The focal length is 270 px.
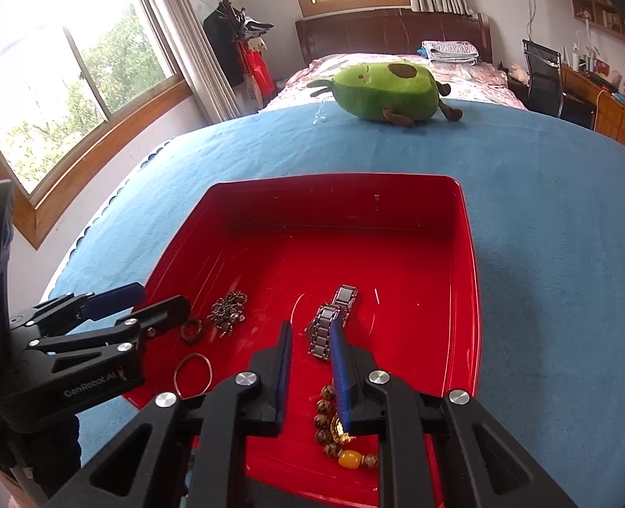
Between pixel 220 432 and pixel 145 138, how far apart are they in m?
1.74

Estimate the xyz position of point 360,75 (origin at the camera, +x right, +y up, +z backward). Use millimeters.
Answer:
(78, 287, -349)

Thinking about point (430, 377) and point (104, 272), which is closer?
point (430, 377)

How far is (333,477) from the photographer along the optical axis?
0.425ft

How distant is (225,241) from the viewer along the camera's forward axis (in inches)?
11.71

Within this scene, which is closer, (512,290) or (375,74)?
(512,290)

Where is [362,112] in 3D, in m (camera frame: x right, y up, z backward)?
(0.083, 0.236, -0.388)

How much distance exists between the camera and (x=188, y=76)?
1.40 metres

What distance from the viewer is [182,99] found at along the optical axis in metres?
1.45

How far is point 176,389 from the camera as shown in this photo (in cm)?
19.6

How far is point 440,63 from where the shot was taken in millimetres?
1431

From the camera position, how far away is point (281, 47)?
1.93 metres

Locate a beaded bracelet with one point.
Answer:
(338,434)

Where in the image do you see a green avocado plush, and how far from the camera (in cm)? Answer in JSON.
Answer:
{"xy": [387, 90], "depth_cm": 33.8}

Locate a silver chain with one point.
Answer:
(227, 309)

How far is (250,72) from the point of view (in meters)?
1.75

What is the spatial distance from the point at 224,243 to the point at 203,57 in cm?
185.9

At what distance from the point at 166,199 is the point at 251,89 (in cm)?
193.7

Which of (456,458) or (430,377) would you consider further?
(430,377)

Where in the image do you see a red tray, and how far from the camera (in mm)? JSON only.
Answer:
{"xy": [469, 277], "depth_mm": 144}

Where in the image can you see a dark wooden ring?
(192, 330)

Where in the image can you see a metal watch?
(331, 320)

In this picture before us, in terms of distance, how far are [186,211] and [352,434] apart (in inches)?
15.57
